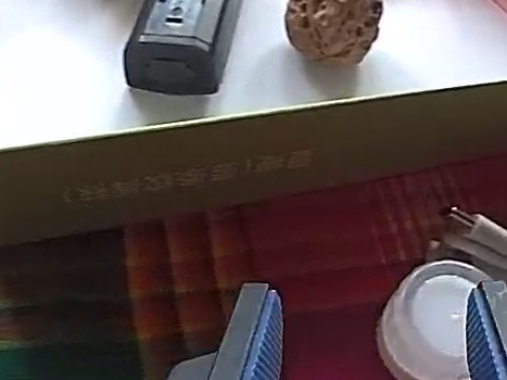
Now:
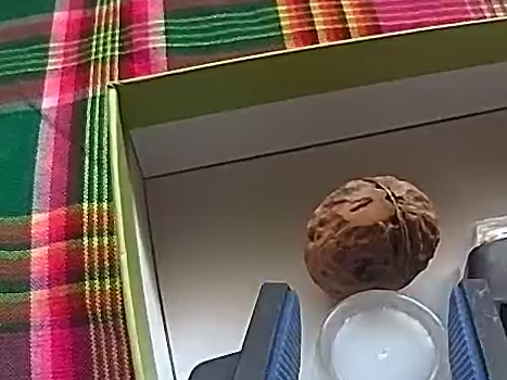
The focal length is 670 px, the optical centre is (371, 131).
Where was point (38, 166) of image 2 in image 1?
out of view
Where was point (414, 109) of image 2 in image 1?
out of view
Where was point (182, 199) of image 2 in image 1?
out of view
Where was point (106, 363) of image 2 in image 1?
out of view
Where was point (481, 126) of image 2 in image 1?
out of view
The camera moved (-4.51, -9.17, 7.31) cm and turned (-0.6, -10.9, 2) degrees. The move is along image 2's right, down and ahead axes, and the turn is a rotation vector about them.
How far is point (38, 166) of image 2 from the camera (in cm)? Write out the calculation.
Same point in image 1: out of view, so can't triangulate
Depth by eye ≈ 16.5 cm
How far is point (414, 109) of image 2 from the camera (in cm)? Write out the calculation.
Same point in image 1: out of view, so can't triangulate
Depth by eye ≈ 17.5 cm
